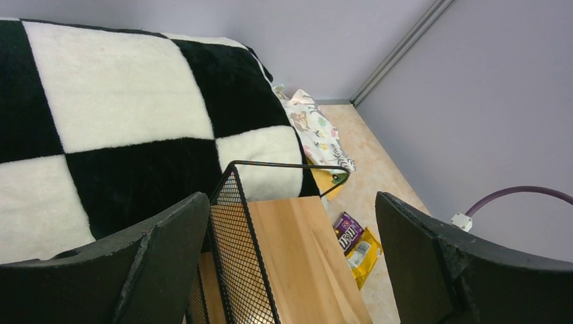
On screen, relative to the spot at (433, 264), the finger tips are higher.
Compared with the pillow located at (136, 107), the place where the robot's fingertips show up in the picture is lower.
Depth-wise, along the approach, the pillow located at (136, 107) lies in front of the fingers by 0.153 m.
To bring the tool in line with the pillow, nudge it left.
